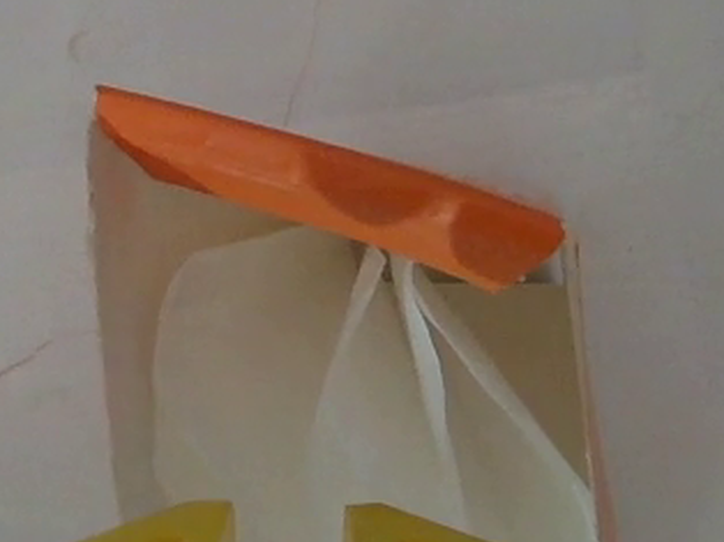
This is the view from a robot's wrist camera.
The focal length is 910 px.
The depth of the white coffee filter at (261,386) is 226 mm.
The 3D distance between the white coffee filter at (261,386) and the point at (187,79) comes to 78 mm.
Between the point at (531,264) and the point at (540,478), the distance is 145 mm.
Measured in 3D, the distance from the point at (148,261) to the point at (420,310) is 68 mm.
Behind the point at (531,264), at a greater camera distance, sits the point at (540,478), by 133 mm.
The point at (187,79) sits 221 mm from the camera.
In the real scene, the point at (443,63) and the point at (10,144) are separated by 110 mm, point to point.
